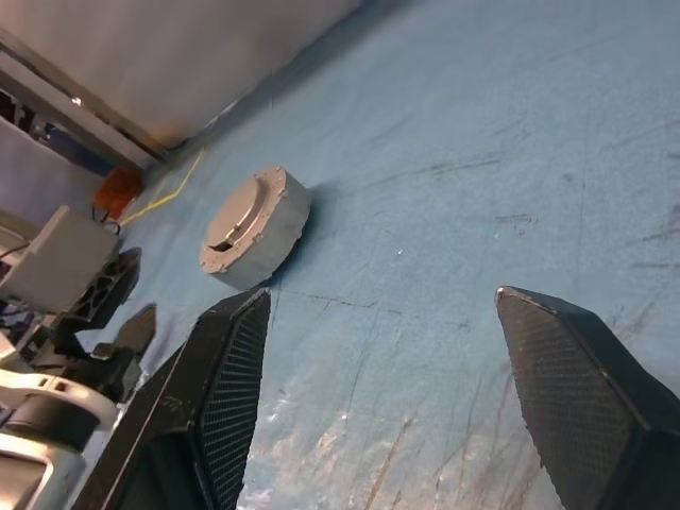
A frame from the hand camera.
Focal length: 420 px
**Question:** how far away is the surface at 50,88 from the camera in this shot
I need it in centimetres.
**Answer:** 86.1 cm

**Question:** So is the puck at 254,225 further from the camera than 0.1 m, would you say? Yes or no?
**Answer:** yes

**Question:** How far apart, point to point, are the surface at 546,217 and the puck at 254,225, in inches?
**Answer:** 7.1 in

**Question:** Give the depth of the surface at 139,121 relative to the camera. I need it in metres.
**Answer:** 0.921 m

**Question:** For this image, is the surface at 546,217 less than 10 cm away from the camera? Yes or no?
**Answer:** no

